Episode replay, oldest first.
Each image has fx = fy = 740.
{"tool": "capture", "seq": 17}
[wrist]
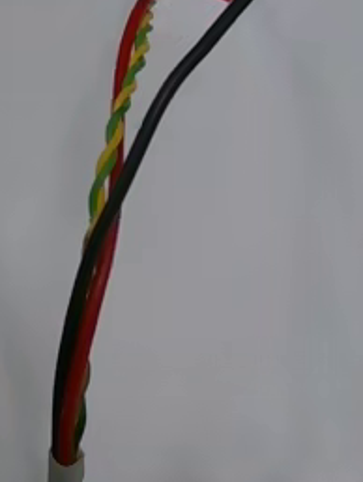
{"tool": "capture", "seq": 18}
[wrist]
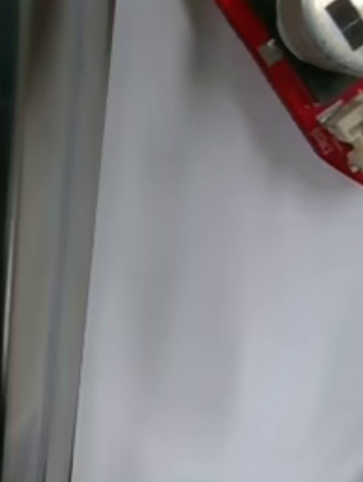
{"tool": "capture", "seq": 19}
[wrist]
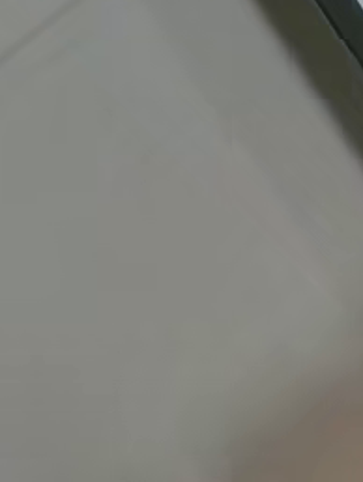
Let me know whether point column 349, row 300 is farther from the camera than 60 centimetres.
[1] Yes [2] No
2

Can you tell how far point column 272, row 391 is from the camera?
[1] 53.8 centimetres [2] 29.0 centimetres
2

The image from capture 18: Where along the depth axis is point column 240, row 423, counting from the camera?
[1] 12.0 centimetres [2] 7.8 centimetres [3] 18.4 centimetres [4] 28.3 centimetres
1

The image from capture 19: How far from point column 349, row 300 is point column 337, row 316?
0.8 centimetres.

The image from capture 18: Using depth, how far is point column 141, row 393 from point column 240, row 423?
1.7 centimetres.

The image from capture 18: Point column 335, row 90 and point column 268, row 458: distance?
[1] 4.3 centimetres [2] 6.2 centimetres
2

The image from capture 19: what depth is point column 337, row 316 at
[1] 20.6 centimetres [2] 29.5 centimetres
2

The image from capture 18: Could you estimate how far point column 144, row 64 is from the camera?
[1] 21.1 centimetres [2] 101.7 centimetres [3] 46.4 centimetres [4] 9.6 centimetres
4

